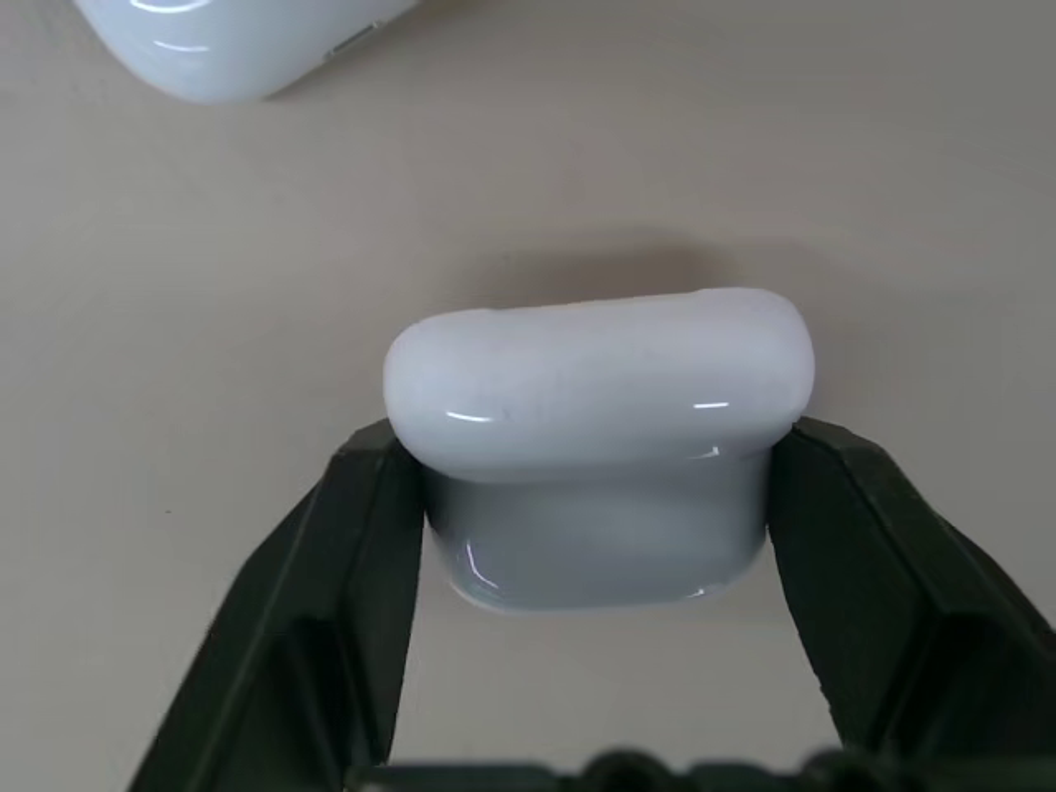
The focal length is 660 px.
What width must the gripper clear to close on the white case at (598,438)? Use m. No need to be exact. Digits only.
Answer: 0.04
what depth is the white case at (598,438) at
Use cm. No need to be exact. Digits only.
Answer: 8
